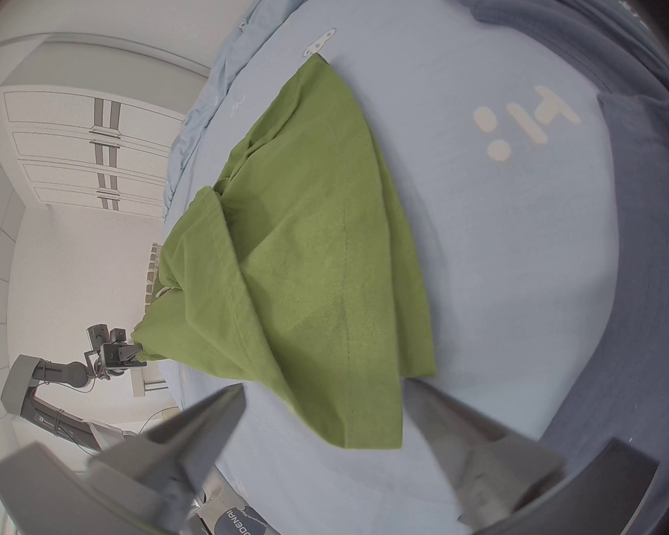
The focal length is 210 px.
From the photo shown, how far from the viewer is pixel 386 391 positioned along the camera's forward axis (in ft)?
0.246

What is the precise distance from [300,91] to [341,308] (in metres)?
0.185

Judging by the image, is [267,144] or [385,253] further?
[267,144]

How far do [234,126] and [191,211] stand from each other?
0.225m

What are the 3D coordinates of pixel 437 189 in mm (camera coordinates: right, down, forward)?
(47, -35, 87)

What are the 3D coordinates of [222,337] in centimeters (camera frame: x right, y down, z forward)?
(-7.2, 4.5, 11.9)

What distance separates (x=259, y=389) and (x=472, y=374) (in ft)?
0.539

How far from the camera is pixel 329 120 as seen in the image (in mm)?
126

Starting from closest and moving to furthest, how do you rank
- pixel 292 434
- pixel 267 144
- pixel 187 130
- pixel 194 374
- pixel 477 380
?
pixel 477 380
pixel 292 434
pixel 267 144
pixel 194 374
pixel 187 130

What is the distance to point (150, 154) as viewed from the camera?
1.089 metres

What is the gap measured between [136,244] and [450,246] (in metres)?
3.040

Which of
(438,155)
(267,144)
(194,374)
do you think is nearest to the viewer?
(438,155)

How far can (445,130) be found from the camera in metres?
0.086

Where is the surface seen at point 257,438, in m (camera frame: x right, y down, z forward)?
(-0.073, 0.167, 0.156)

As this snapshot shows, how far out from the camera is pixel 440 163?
87 millimetres

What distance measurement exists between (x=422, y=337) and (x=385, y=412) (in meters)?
0.034

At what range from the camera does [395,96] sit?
0.106m

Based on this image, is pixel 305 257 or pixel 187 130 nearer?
pixel 305 257

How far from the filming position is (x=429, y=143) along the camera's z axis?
0.298 feet

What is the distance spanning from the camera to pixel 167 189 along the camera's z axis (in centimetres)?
86.2

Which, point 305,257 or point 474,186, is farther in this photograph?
point 305,257

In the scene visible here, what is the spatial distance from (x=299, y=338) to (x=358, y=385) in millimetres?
36

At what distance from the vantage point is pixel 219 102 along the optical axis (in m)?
0.464
